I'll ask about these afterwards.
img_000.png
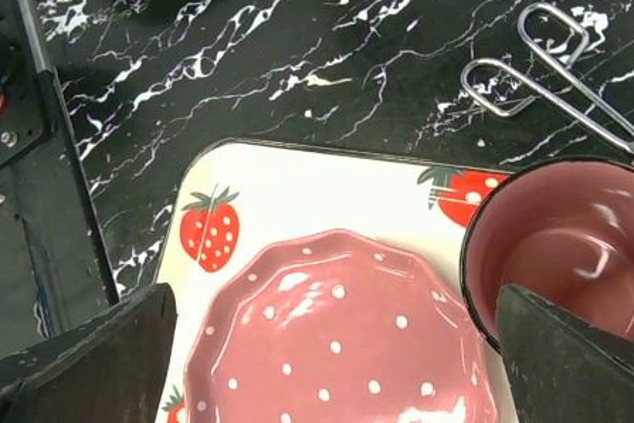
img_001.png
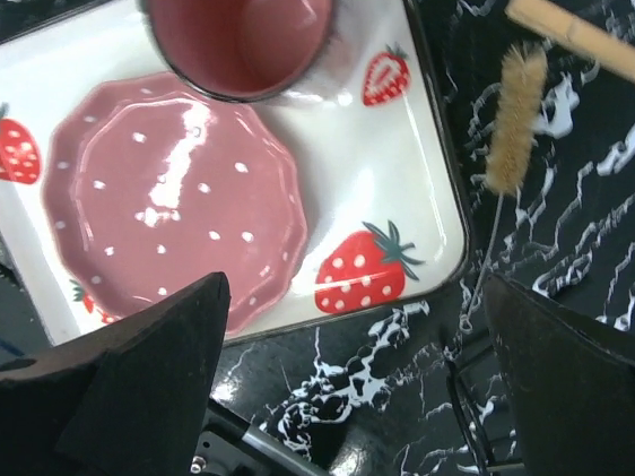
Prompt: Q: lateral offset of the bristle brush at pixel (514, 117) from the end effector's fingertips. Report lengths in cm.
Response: 10.9 cm right.

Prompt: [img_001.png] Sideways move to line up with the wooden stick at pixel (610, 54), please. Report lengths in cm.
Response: 16.2 cm right.

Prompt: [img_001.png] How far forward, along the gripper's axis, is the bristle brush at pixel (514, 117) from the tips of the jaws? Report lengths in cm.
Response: 17.1 cm.

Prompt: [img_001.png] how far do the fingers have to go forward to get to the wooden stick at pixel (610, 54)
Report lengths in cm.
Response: 18.0 cm.

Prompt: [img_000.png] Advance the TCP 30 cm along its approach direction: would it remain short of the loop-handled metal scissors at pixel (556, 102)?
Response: No.

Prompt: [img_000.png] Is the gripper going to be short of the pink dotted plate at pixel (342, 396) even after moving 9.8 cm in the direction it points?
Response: No.

